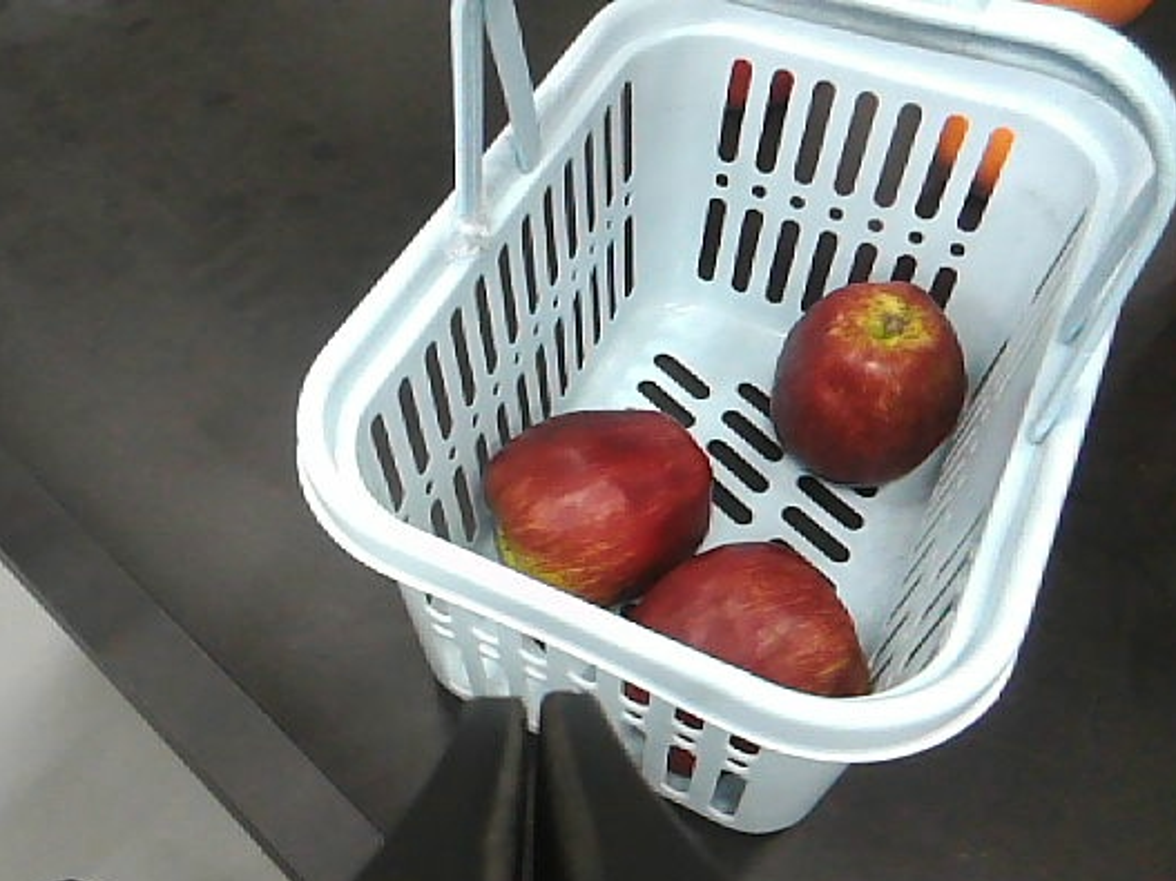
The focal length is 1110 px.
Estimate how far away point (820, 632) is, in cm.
34.2
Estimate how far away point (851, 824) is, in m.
0.388
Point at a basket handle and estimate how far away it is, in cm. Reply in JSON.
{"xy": [467, 50], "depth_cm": 29.9}
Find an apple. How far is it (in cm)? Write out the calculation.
Position in the image: (869, 384)
Edge pixels: (795, 455), (940, 309)
Size in the image = sqrt((940 - 795)**2 + (455 - 309)**2) = 206 px
Physical size ~ 7.5 cm
Distance from the camera = focal length * physical size / size in the image = 1110 * 7.5 / 206 = 40.4 cm
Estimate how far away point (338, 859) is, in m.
0.352
